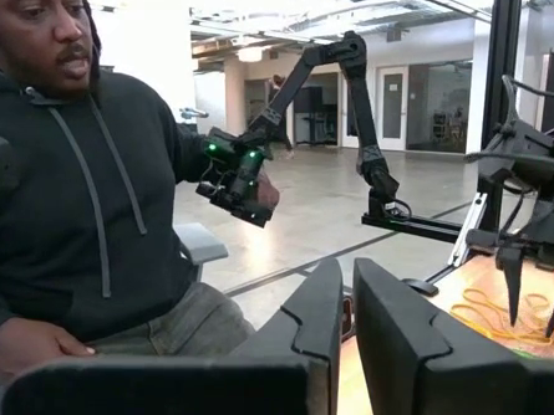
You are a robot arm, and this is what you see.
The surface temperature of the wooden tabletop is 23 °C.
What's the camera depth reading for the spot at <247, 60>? about 482.3 centimetres
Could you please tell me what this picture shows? A man in a dark hoodie sits in a large indoor space with a black jointed arm device by his hand, and dark gripper fingers are in the foreground.
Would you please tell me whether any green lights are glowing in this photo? Yes, there are green lights glowing.
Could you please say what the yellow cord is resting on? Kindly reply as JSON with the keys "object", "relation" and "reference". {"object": "yellow cord", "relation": "on", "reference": "wooden tabletop"}
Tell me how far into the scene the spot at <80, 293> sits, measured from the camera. about 56.1 centimetres
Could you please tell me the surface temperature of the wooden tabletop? The surface temperature of the wooden tabletop is 23 °C.
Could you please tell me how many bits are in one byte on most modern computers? Eight bits.
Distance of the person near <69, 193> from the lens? about 53.9 centimetres
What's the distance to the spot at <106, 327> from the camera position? about 57.6 centimetres
